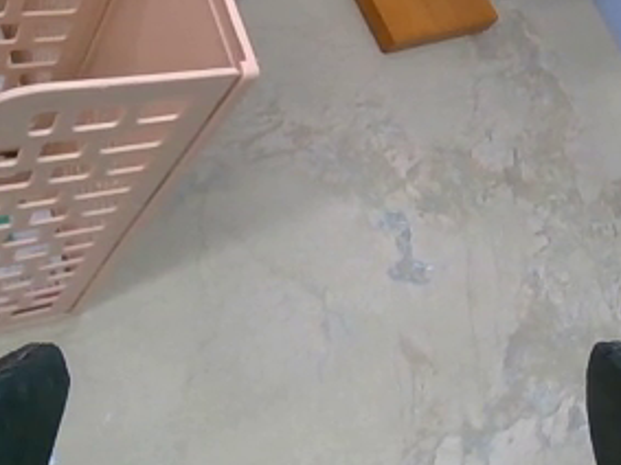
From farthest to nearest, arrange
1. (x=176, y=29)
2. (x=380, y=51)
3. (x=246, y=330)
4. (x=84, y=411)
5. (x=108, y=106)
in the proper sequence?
(x=380, y=51), (x=246, y=330), (x=84, y=411), (x=176, y=29), (x=108, y=106)

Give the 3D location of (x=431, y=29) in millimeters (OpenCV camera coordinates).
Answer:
(97, -163, 680)

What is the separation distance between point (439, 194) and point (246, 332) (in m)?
0.20

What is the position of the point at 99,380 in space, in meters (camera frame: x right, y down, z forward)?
(-0.118, 0.083, 0.490)

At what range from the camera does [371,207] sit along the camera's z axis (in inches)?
24.22

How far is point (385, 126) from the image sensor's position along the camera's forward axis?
2.124 feet

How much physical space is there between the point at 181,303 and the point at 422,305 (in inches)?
6.92

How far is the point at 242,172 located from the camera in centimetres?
57.9

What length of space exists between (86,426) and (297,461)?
0.13 m

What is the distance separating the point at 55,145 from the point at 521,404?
428 mm

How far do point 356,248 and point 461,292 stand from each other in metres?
0.09

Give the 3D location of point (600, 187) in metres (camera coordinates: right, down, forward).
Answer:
(0.253, -0.039, 0.729)

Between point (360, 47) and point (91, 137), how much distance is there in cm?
42.2

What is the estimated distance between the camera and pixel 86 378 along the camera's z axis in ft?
1.60

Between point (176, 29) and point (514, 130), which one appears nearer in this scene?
point (176, 29)

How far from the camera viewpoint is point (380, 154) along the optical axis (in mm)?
635

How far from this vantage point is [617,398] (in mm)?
126

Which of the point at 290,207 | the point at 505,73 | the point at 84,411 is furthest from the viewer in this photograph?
the point at 505,73

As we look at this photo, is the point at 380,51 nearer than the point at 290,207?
No

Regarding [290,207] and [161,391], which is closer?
[161,391]

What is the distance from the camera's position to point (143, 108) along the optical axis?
0.27 meters

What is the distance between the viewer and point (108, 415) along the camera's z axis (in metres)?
0.48

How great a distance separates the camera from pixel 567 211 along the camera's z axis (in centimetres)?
70.1
